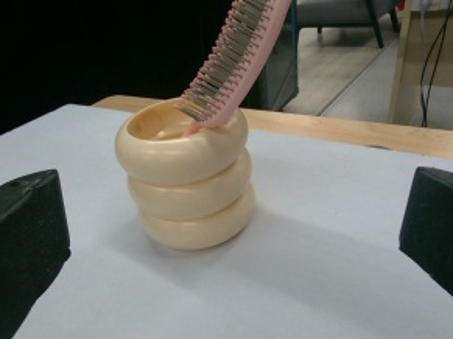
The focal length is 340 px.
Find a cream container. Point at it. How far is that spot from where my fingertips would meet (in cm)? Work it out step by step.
Where the fingertips would meet: pixel (236, 205), depth ≈ 11.2 cm
Cream container: pixel (189, 171), depth ≈ 23.1 cm
Ahead = object depth - fingertip depth = 23.1 - 11.2 = 11.9 cm
Right of the fingertips ≈ -2.3 cm
Down from the fingertips ≈ -1.6 cm
Straight-line distance = sqrt(ahead^2 + right^2 + down^2) = sqrt(11.9^2 + (-2.3)^2 + (-1.6)^2) = 12.2 cm
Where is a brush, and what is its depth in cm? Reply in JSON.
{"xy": [220, 86], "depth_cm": 20.5}
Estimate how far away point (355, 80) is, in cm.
237.6
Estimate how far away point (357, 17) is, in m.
2.948
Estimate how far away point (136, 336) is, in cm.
22.2
